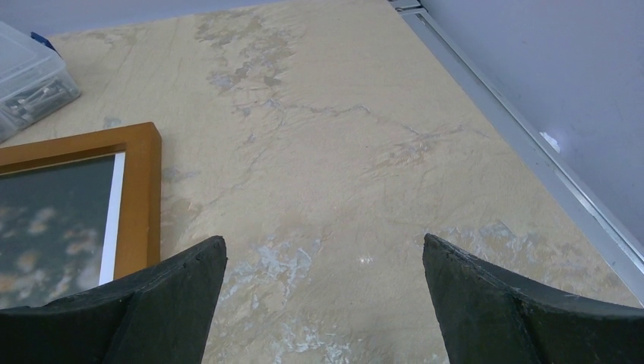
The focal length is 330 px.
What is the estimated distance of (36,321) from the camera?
0.051 meters

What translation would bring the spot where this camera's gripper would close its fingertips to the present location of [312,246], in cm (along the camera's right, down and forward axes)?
(-0.9, 1.6, 8.3)

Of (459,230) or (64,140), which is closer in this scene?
(459,230)

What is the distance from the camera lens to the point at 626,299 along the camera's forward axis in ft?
0.692

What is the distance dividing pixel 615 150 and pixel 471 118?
0.392 feet

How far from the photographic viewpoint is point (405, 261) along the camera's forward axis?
0.738 ft

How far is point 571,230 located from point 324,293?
0.187m

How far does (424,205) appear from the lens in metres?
0.251

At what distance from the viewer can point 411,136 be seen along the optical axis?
0.963 ft

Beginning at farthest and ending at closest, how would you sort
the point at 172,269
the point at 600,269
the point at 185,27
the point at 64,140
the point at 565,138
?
the point at 185,27, the point at 565,138, the point at 64,140, the point at 600,269, the point at 172,269

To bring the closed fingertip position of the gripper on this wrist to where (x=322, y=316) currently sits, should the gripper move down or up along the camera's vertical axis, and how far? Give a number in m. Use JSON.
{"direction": "down", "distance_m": 0.054}

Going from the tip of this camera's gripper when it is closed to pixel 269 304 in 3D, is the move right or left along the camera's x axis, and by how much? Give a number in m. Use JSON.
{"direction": "left", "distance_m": 0.035}

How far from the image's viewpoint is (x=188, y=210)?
247mm

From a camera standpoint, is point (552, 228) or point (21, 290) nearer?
point (21, 290)

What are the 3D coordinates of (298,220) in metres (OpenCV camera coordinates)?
(-0.022, 0.025, 0.243)

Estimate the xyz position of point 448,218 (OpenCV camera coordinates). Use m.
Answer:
(0.089, 0.024, 0.244)

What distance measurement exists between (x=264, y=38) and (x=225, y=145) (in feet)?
0.558

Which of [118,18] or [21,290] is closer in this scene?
[21,290]

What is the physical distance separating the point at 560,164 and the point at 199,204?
1.029 ft

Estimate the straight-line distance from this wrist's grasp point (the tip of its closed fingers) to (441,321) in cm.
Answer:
5.7

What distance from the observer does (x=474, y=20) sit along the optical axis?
0.397 meters

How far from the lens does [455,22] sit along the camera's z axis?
16.82 inches

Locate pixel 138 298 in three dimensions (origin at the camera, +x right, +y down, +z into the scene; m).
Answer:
(-0.046, 0.027, 0.079)

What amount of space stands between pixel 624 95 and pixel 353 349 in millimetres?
287

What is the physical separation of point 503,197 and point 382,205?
3.76 inches

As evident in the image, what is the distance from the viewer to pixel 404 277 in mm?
219

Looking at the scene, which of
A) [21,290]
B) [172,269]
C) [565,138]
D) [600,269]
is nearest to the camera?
[172,269]
